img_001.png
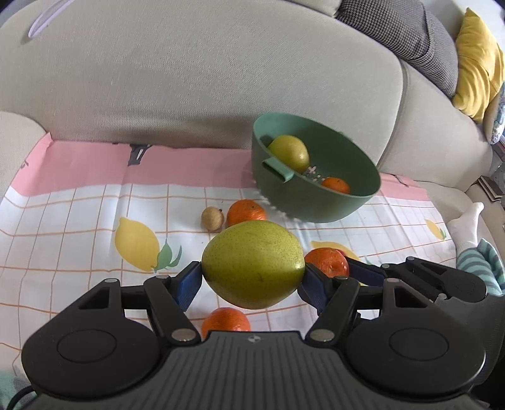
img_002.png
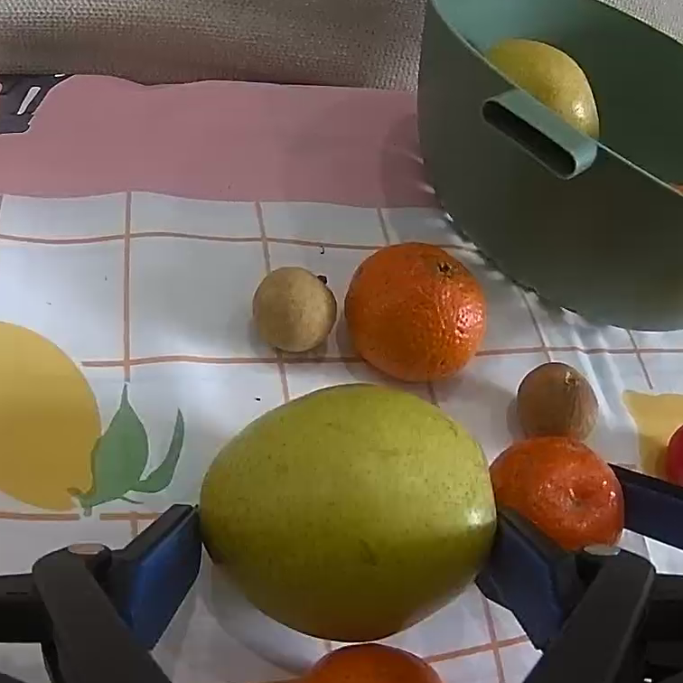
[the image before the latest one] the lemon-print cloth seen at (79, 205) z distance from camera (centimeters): 24
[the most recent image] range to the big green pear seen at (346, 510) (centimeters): 12
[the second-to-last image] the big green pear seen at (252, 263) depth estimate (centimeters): 12
